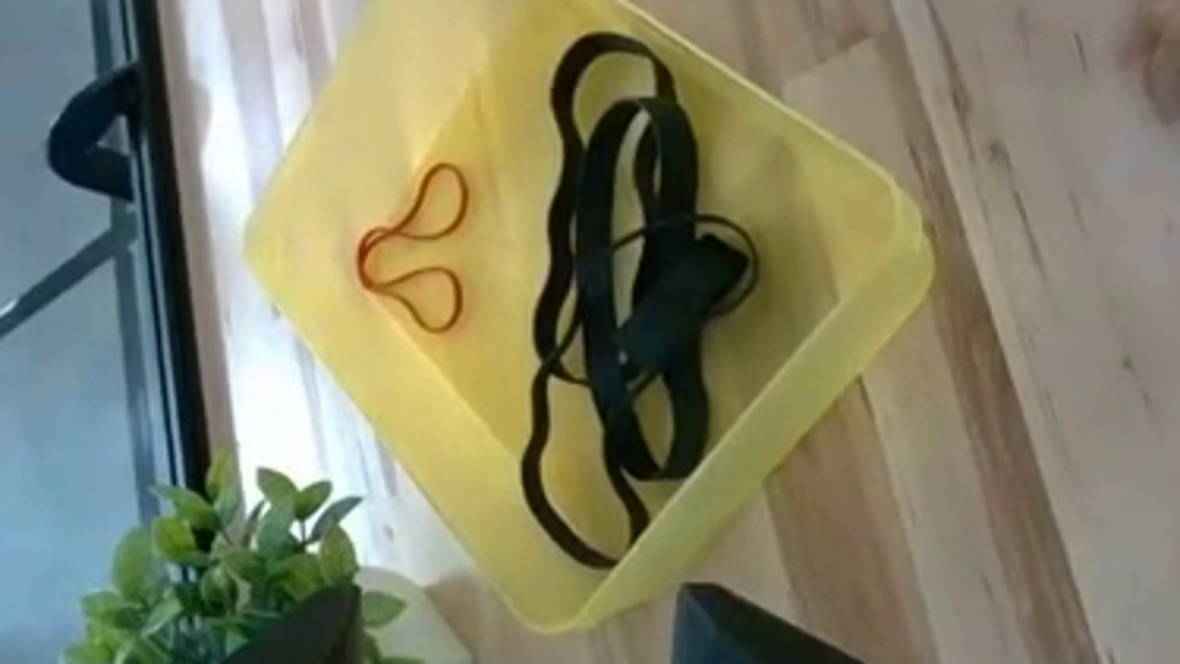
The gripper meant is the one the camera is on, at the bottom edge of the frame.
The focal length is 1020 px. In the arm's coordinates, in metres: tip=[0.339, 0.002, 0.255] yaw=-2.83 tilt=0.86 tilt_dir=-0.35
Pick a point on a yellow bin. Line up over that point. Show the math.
Yellow bin: pixel (372, 92)
Going straight down, the gripper lands at: (1086, 614)
Offset right in the picture ≈ -0.253 m
Offset up in the picture ≈ 0.234 m
Picture right, in the arm's axes = (cos(yaw), sin(yaw)) = (cos(-2.83), sin(-2.83)) = (-0.952, -0.307)
Picture up, in the arm's axes = (-sin(yaw), cos(yaw)) = (0.307, -0.952)
Move = offset right * picture right + offset up * picture up = -0.253 * (-0.952, -0.307) + 0.234 * (0.307, -0.952) = (0.313, -0.145) m
Target = tip + move = (0.339, 0.002) + (0.313, -0.145) = (0.652, -0.143) m
Distance to move = sqrt(0.313^2 + (-0.145)^2) = 0.345 m
Lined up already (within 0.02 m)? 0.345 >= 0.02, so no
